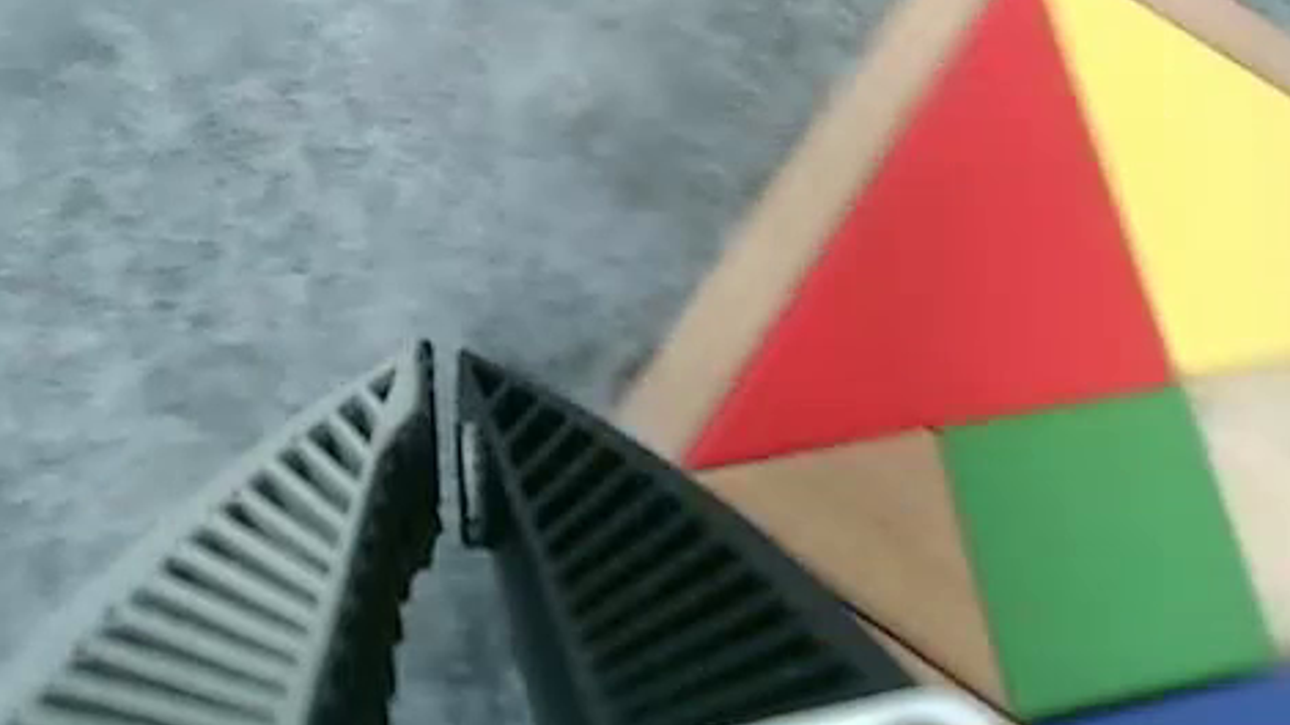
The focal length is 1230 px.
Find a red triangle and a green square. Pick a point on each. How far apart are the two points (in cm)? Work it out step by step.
Red triangle: at (972, 289), depth ≈ 16.5 cm
Green square: at (1115, 589), depth ≈ 15.3 cm
Gap across the image ≈ 3.8 cm
Depth gap = 16.5 - 15.3 = 1.2 cm
Straight-line distance = sqrt(gap across the image^2 + depth gap^2) = sqrt(3.8^2 + 1.2^2) = 4.0 cm
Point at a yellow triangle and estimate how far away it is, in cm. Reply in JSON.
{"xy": [1285, 240], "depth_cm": 17.0}
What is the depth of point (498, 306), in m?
0.164
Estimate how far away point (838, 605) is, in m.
0.092
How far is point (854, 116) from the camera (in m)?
0.174
